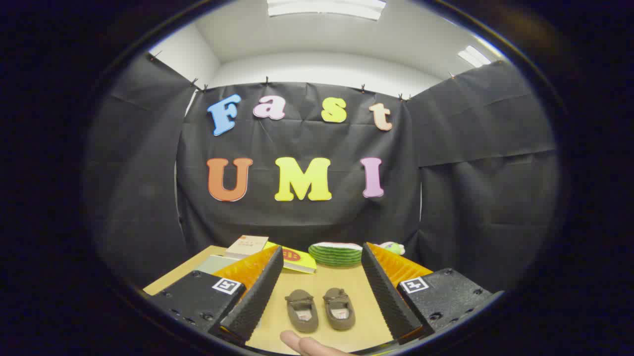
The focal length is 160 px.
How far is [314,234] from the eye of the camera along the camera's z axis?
1031mm

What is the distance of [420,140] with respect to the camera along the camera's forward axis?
1.141 m

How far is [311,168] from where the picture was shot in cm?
108.8

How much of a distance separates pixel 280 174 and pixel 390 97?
1.317 meters

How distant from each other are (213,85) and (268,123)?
0.959 metres

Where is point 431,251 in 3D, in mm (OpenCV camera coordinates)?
(832, 587, 922)

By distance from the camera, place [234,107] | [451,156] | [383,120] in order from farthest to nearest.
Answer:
[383,120]
[234,107]
[451,156]

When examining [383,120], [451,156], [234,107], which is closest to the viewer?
[451,156]

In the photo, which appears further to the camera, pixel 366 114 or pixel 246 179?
pixel 366 114

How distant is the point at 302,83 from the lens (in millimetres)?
1164

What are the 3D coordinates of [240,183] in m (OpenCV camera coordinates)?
(-0.546, -0.011, 0.994)

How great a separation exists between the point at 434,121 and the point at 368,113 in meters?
0.576

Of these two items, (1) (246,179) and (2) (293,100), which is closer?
(1) (246,179)

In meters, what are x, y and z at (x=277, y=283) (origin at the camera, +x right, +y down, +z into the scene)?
(-0.190, 0.482, 0.548)

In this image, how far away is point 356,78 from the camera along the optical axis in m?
1.280

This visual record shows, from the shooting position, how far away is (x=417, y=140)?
3.849 ft

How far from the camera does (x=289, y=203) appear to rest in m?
1.036

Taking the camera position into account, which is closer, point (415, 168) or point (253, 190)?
point (253, 190)

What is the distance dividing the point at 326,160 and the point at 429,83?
5.928 ft

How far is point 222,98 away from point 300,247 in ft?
5.068

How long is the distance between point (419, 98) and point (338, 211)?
4.528ft

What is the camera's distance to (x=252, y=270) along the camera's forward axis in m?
0.090

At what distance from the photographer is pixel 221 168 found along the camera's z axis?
983 mm
